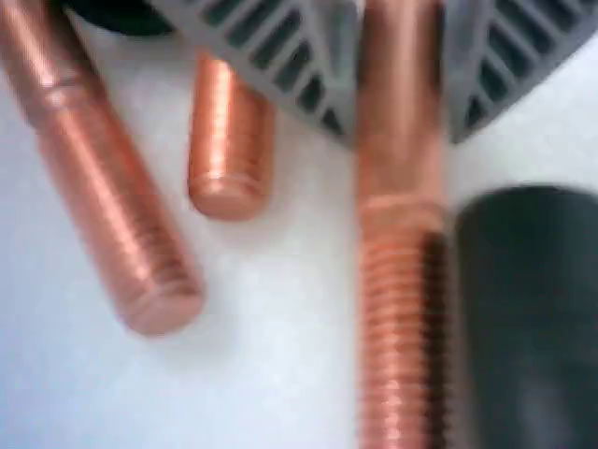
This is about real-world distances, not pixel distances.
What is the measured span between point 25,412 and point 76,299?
0.064m

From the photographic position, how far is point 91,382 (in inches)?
5.48

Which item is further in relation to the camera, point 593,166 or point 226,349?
point 226,349

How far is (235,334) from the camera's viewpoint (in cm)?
12.4

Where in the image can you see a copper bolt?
(402, 282)

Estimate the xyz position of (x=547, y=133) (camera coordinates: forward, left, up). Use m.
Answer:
(0.089, -0.054, 0.018)

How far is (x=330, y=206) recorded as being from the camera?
0.100 meters

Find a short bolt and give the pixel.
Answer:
(229, 140)

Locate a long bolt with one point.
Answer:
(104, 187)

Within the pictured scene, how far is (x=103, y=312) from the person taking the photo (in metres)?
0.122

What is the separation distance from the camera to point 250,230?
0.346 ft

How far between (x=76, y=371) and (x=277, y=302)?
7.3cm

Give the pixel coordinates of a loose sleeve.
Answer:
(528, 310)

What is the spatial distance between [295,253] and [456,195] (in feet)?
0.133

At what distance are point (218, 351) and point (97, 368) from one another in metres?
0.040

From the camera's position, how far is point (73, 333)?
12.8 centimetres

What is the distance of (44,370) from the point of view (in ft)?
0.450

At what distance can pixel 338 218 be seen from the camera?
0.334 ft

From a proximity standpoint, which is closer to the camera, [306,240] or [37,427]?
[306,240]

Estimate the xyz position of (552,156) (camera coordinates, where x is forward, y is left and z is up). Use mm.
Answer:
(91, -57, 13)
